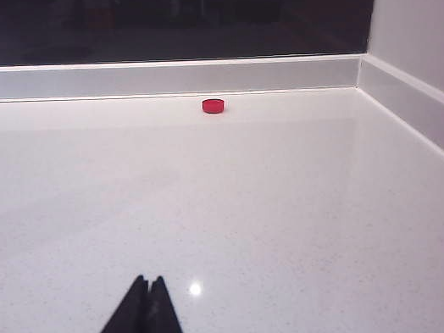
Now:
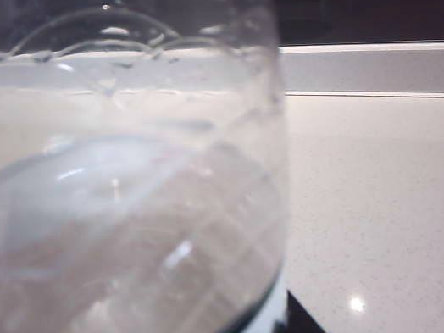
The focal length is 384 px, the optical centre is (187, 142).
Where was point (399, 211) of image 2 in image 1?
[49, 157]
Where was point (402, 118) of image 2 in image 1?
[94, 109]
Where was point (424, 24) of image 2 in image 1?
[111, 48]
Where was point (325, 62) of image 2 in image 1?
[52, 74]
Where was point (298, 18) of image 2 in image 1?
[29, 43]
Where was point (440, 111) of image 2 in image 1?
[121, 103]
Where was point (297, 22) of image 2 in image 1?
[29, 46]
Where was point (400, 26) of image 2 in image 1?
[97, 49]
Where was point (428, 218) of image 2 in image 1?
[62, 158]
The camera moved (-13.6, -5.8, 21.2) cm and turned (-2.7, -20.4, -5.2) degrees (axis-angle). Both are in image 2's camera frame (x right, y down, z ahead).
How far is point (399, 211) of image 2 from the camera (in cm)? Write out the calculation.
Same point in image 1: (49, 157)
Lens distortion: small
With the camera's turn undone = (49, 157) rotated by (2.7, 20.4, 5.2) degrees = (191, 133)
Parallax in x = 191 − 399 = -208 px
Pixels from centre = 191 − 187 = 4 px
Depth = (focal length × move right − pixels from centre × move ahead) ÷ parallax = (384 × (-13.6) − 4 × 21.2) ÷ (-208) = (-5222.4 − 84.8) ÷ (-208) = -5307.2 ÷ (-208) = 25.5 cm
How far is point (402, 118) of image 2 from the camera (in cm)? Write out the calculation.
Same point in image 1: (94, 109)
Lens distortion: small
With the camera's turn undone = (94, 109) rotated by (2.7, 20.4, 5.2) degrees = (237, 89)
Parallax in x = 237 − 402 = -165 px
Pixels from centre = 237 − 187 = 50 px
Depth = (focal length × move right − pixels from centre × move ahead) ÷ parallax = (384 × (-13.6) − 50 × 21.2) ÷ (-165) = (-5222.4 − 1060) ÷ (-165) = -6282.4 ÷ (-165) = 38.1 cm
